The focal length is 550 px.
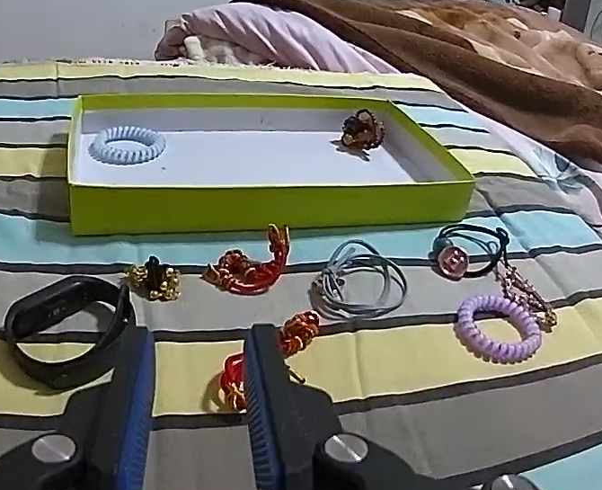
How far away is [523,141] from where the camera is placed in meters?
0.677

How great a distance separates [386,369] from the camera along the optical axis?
0.894 ft

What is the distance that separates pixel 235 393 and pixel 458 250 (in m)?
0.184

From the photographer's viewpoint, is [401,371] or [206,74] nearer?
[401,371]

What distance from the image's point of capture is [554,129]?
77.6 cm

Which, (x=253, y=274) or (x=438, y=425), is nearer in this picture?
(x=438, y=425)

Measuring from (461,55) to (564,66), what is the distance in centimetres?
46.2

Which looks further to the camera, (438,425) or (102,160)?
(102,160)

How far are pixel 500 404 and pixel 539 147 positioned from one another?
19.54 inches

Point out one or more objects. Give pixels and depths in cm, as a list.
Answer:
- green tray (268, 202): 33.7 cm

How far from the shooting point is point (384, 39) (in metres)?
0.844

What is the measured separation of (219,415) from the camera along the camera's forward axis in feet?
0.758

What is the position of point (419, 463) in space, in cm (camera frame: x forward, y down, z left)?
(22.5, 9.5, -5.4)

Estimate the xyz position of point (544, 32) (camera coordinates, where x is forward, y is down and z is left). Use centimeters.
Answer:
(141.7, -58.6, -73.7)

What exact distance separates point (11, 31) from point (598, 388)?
1441 mm

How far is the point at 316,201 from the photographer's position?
0.348 meters

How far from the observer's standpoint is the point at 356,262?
34.1 cm

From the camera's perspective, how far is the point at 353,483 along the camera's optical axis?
0.075m
